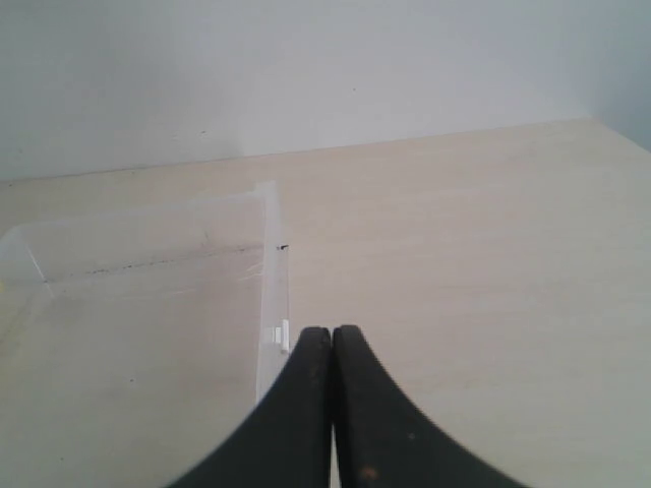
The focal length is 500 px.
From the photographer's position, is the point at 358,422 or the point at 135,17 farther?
the point at 135,17

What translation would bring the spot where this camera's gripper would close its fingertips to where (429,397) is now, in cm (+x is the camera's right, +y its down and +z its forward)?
(6.8, 8.0, 21.2)

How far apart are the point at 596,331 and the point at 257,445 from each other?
37.0 centimetres

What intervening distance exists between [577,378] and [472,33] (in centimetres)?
45.5

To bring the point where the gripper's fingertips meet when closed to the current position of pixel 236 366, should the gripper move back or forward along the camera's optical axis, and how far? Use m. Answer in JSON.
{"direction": "forward", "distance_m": 0.248}

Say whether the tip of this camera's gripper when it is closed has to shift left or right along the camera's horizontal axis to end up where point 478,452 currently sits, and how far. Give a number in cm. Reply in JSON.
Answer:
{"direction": "right", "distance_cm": 8.9}

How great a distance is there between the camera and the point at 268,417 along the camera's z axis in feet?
0.258

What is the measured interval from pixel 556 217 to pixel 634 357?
0.190 meters

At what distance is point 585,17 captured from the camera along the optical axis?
640 millimetres

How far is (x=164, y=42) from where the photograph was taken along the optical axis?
60.0 centimetres

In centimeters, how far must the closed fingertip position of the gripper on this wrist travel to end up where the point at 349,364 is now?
2.6

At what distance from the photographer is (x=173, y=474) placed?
0.299m

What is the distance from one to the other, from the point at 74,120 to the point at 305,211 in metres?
0.332

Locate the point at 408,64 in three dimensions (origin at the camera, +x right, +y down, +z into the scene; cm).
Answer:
(10.9, -20.7, 65.0)

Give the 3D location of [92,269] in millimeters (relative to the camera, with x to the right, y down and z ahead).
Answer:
(-221, 43, 482)

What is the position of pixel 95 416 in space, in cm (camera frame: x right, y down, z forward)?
(-15.4, 12.9, 34.0)

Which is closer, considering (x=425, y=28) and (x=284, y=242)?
(x=284, y=242)

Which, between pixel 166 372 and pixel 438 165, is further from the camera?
pixel 438 165

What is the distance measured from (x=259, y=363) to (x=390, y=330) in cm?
12.9

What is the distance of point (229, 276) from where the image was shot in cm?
46.4

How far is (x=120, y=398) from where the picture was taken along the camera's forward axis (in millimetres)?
352

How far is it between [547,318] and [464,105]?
38.9 cm

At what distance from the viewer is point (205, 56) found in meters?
0.615

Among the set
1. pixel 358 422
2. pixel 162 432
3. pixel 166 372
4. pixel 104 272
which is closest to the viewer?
pixel 358 422

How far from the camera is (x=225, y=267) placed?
1.559 feet

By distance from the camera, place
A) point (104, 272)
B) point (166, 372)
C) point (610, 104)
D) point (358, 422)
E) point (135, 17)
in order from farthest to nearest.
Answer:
point (610, 104), point (135, 17), point (104, 272), point (166, 372), point (358, 422)

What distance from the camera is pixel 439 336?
379 millimetres
